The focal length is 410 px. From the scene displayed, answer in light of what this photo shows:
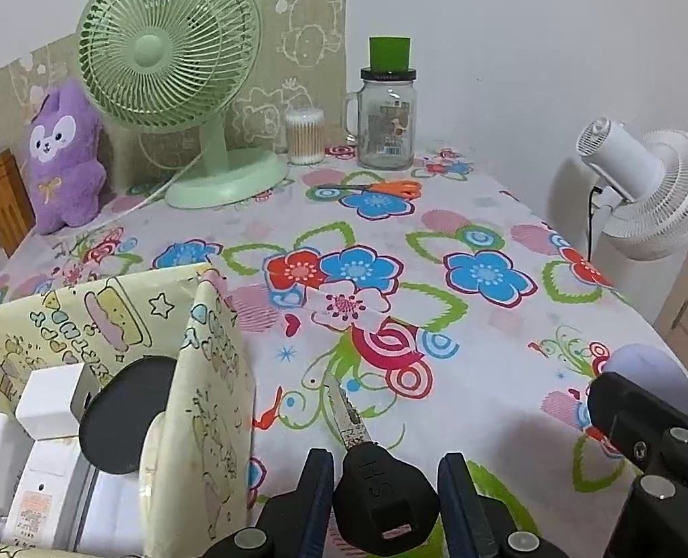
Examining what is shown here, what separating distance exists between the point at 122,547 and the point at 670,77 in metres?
1.160

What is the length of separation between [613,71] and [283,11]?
2.085 feet

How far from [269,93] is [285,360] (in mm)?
477

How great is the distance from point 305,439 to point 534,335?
0.598 feet

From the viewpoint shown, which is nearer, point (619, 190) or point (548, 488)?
point (548, 488)

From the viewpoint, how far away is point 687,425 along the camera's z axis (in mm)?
68

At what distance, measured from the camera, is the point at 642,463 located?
7.4 cm

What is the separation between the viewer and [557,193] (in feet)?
2.618

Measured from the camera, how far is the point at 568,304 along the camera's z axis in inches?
12.24

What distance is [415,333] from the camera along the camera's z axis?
285 mm

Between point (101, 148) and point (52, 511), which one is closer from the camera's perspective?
point (52, 511)

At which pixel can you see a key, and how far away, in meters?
(378, 484), 0.104 meters

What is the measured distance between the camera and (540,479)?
0.188 meters

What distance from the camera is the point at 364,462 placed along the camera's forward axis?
113 millimetres

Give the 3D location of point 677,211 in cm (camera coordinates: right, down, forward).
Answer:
(53.6, -14.2, 51.0)

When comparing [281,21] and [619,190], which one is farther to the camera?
[619,190]

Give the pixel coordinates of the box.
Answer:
(61, 457)

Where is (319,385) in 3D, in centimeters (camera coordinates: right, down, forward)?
(-1.6, 6.7, 25.4)

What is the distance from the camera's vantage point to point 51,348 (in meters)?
0.203
